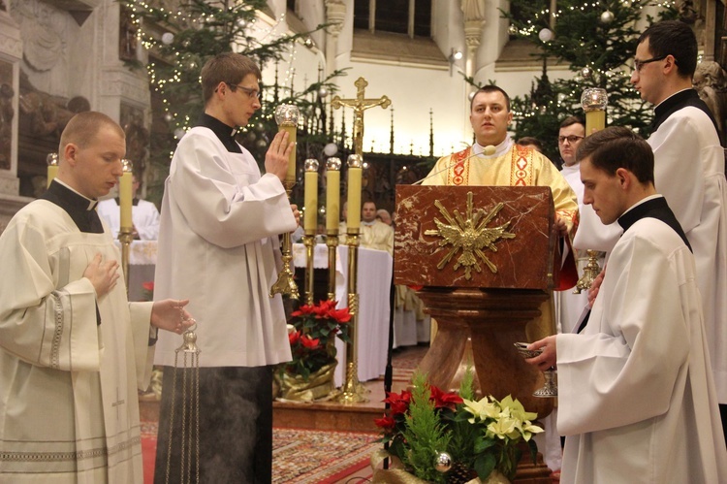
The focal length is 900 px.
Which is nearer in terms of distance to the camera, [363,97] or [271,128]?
[363,97]

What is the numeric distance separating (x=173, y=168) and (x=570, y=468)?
195cm

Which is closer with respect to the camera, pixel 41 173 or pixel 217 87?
pixel 217 87

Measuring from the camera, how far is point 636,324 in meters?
2.41

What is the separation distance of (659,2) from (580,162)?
8748mm

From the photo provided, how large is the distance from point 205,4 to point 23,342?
7354 mm

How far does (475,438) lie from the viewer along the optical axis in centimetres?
356

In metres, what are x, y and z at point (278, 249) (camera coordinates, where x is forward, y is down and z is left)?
(3.94, 0.03, 0.37)

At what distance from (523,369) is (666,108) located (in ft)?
4.20

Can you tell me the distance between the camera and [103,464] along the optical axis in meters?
2.86

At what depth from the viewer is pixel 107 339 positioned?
298cm

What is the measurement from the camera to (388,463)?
386 cm

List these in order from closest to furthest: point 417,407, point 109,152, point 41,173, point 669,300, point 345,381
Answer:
point 669,300 < point 109,152 < point 417,407 < point 345,381 < point 41,173

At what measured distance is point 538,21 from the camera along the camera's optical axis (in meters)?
10.0

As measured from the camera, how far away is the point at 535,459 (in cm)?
373

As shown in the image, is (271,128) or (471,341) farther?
(271,128)

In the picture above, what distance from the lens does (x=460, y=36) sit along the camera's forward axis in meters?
18.5

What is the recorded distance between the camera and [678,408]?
8.11 ft

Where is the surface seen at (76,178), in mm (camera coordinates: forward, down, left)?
(2955, -207, 945)

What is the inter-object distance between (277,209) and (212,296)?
0.43 metres

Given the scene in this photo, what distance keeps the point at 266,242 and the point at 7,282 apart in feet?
4.30

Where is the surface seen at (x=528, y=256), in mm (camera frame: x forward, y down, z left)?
(3578, 58, -658)

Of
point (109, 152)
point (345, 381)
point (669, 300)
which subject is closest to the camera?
point (669, 300)
